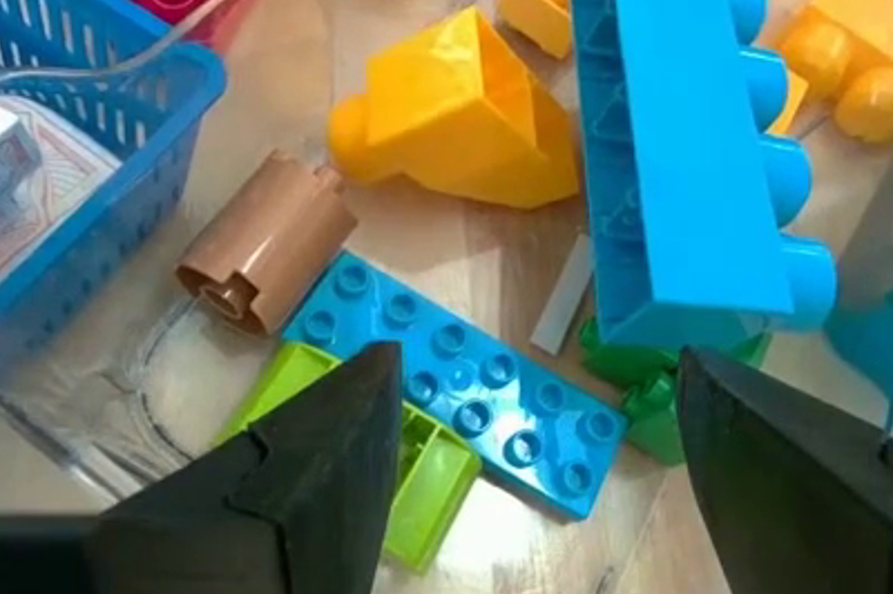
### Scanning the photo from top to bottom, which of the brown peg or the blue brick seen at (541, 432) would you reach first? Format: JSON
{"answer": "the brown peg"}

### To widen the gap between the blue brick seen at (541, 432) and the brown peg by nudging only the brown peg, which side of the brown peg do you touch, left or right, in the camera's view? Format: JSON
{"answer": "right"}

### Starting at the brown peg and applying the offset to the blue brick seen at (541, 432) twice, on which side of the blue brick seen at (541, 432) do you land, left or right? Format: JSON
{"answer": "right"}

